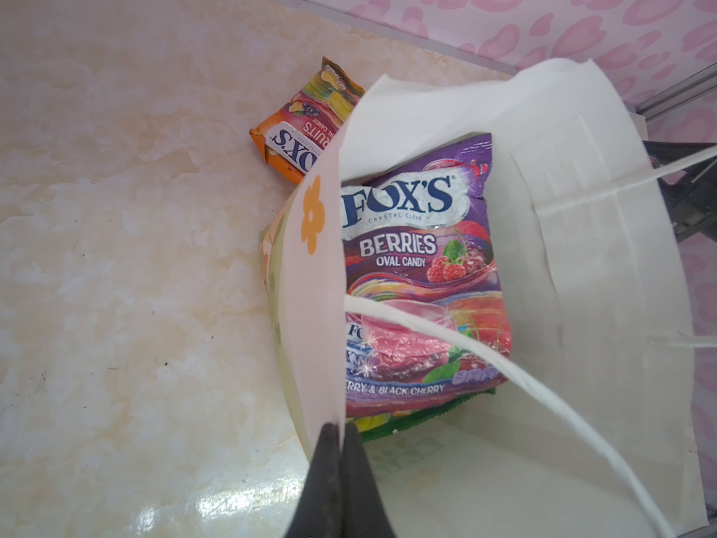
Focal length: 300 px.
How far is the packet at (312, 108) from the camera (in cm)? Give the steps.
Physical span ≈ 13.7 cm
Edge pixels: (269, 163), (342, 71)
Apparent span = sqrt((342 - 269)^2 + (163 - 71)^2) = 117 px
Distance = focal length * physical span / apparent span = 300 * 13.7 / 117 = 35.1 cm
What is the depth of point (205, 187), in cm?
32.1
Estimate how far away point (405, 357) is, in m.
0.17
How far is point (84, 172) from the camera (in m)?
0.29
